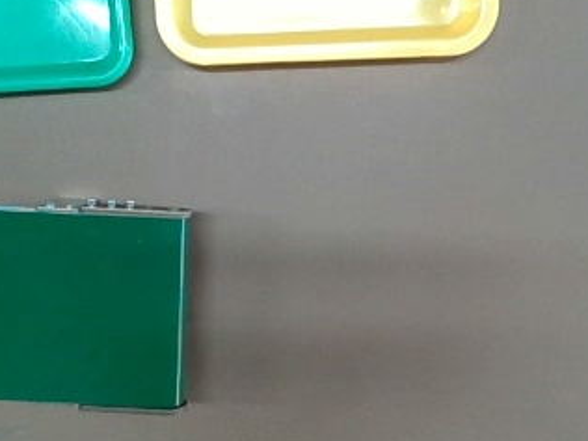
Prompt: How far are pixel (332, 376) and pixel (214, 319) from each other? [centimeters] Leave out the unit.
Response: 11

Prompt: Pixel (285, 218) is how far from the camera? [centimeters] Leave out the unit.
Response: 60

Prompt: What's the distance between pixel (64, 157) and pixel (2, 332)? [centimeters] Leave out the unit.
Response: 15

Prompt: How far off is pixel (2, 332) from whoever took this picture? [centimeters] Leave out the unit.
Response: 55

